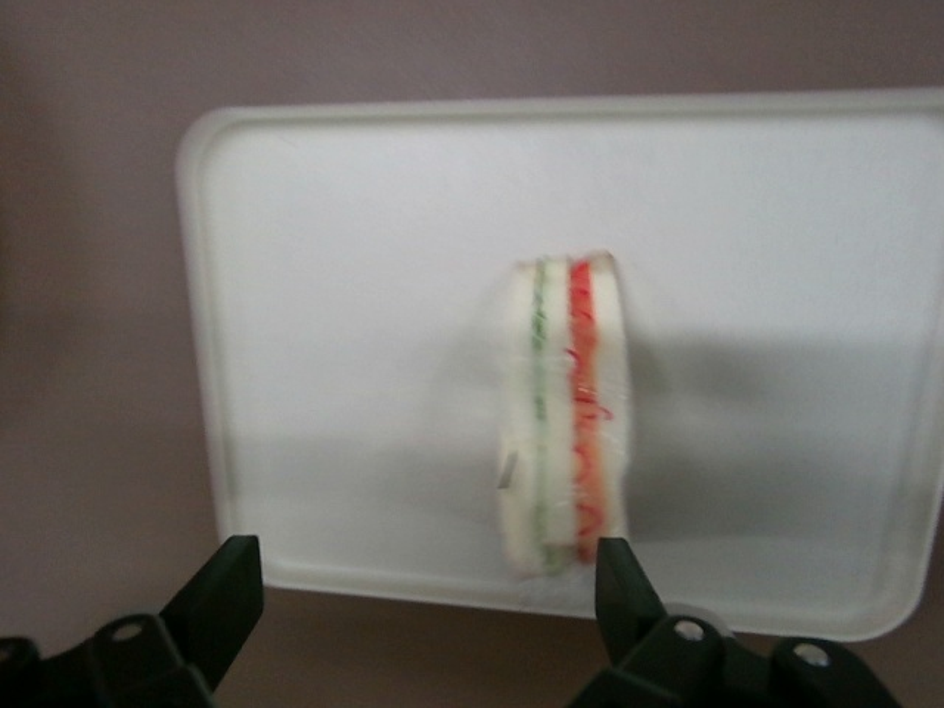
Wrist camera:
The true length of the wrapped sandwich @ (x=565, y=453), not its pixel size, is 14.3 centimetres.
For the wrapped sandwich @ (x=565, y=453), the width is 5.2 centimetres.
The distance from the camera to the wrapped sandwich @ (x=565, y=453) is 23.3 centimetres.
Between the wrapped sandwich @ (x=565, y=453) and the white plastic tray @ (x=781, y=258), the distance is 14.0 centimetres.
